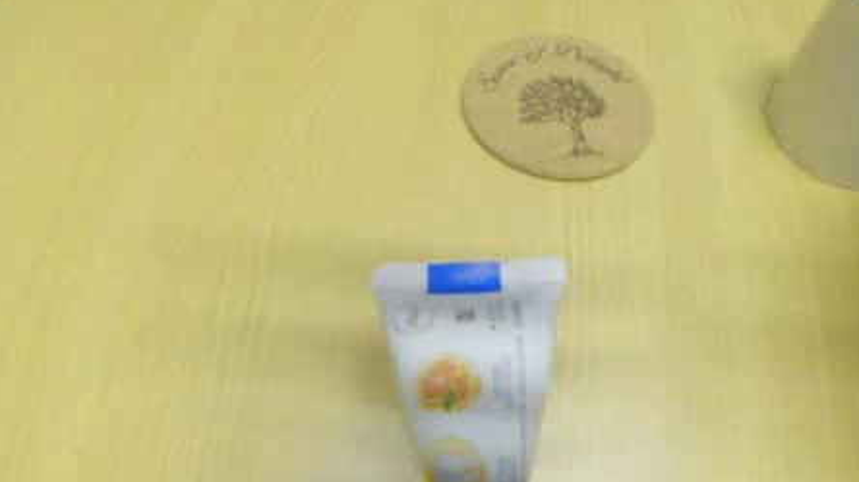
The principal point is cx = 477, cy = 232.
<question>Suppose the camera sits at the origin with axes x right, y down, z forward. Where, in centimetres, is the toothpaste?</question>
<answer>(-0.3, 1.6, 11.3)</answer>
